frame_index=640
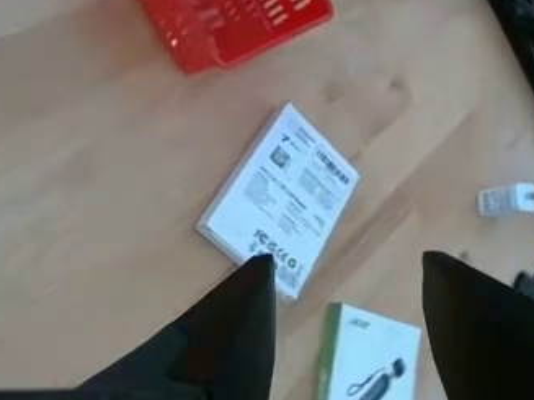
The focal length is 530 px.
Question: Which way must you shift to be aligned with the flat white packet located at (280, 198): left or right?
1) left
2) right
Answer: 1) left

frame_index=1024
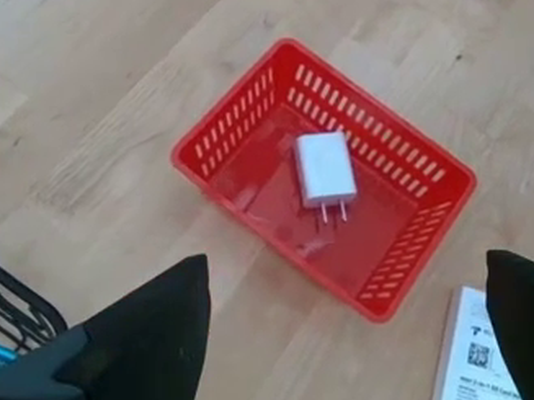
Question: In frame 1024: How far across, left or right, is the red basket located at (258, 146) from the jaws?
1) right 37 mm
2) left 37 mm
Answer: 2) left 37 mm

